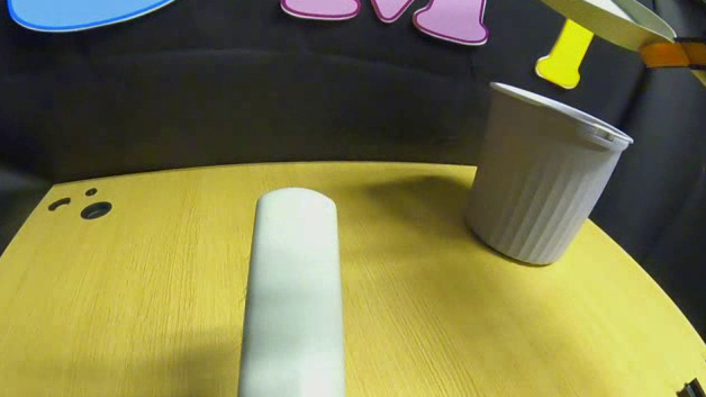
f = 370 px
Between the white ribbed garbage bin located at (543, 176) and the small white broom located at (293, 339), the distance is 41cm.
Between the small white broom located at (293, 339) and the point at (75, 173), the one that comes first in depth is the small white broom located at (293, 339).
From the viewpoint of this photo, the point at (544, 240) is 45cm away.
The z-distance from the camera to the yellow wooden desktop located at (107, 339) is 26cm.
Measured from the camera, the point at (236, 229) is 45cm away.
The range from the camera to the white ribbed garbage bin located at (543, 176) is 41cm.
The z-distance from the camera to the point at (517, 251) is 47cm.
Seen from the camera, the point at (45, 301) lies at a depth of 28cm.
